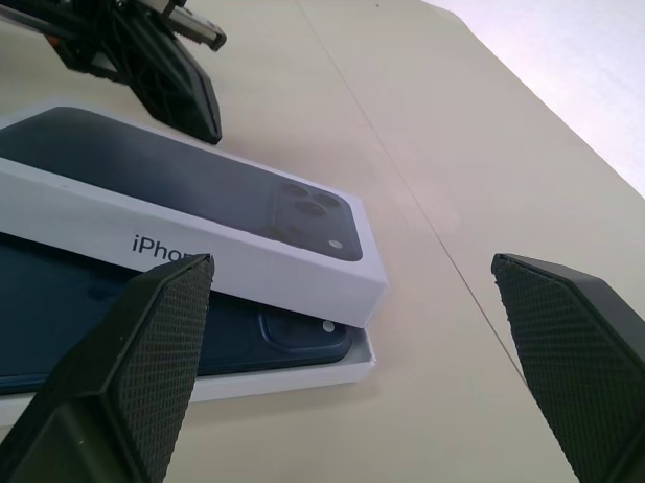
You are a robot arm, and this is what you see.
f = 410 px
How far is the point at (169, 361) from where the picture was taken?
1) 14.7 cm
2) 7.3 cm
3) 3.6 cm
2
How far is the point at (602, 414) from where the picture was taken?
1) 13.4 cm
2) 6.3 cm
2
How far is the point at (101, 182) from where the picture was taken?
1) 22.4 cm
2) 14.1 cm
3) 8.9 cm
2
